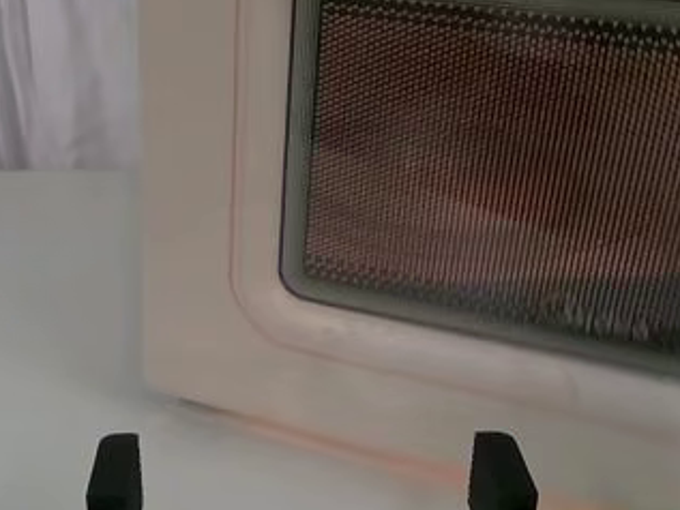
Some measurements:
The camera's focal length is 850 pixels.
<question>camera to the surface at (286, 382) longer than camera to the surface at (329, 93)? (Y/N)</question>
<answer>Y.</answer>
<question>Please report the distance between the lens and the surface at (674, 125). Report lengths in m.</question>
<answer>~0.284 m.</answer>
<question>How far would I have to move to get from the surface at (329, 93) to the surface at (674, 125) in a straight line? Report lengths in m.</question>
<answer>~0.116 m.</answer>
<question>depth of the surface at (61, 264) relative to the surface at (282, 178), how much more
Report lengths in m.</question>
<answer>~0.160 m.</answer>
